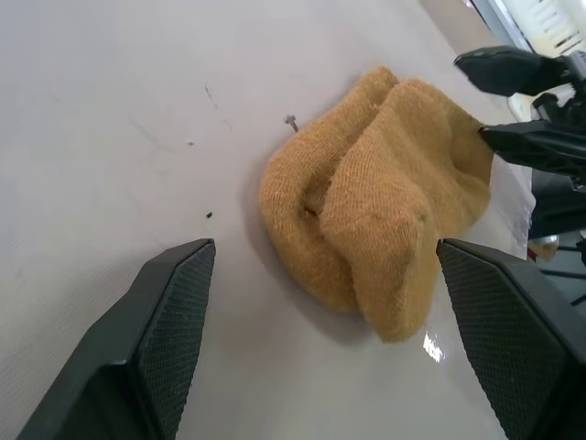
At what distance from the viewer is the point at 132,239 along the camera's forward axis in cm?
9.4

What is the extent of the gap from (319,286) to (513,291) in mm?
61

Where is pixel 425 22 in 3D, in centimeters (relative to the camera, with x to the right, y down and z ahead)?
(12.6, -19.1, 33.9)

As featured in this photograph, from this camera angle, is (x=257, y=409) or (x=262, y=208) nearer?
(x=257, y=409)

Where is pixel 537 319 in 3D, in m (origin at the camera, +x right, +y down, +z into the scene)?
(0.042, 0.017, 0.062)

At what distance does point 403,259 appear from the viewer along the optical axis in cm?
10.6

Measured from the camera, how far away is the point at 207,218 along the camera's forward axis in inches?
4.33

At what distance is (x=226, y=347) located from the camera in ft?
0.317

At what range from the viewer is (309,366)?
0.110 m

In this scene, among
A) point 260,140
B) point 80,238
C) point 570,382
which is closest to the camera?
point 570,382

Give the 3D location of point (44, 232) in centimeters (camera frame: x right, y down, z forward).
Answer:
(-5.7, 0.2, 8.2)

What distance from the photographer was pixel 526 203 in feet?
1.047

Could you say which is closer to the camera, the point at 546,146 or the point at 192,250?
the point at 192,250

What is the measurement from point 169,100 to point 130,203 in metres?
0.041

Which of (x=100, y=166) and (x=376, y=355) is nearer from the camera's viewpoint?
(x=100, y=166)

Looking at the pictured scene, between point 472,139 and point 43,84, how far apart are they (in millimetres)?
197

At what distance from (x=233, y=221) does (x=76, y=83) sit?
2.34 inches

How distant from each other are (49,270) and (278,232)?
6.2 centimetres

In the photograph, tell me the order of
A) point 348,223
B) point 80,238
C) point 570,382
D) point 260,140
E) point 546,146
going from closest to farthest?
point 570,382 → point 80,238 → point 348,223 → point 260,140 → point 546,146

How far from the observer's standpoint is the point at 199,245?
93 mm

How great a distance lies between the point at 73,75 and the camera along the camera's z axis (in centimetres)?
10.2

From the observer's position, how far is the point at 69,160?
0.302 ft
